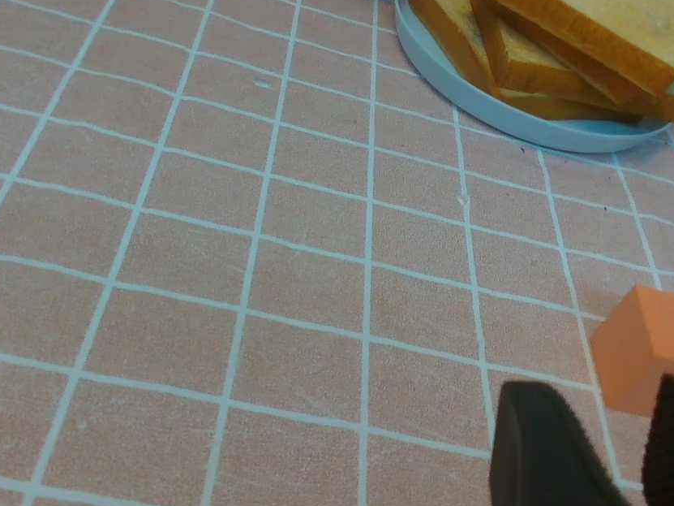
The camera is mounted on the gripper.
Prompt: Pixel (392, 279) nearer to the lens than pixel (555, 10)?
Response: yes

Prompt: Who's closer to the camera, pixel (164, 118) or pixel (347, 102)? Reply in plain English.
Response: Comparing pixel (164, 118) with pixel (347, 102), the nearer to the camera is pixel (164, 118).

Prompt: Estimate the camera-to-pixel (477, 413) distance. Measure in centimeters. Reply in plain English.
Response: From the lens, pixel (477, 413) is about 27.0 centimeters away.

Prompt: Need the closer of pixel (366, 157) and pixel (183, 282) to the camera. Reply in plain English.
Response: Of pixel (366, 157) and pixel (183, 282), the camera is closer to pixel (183, 282).

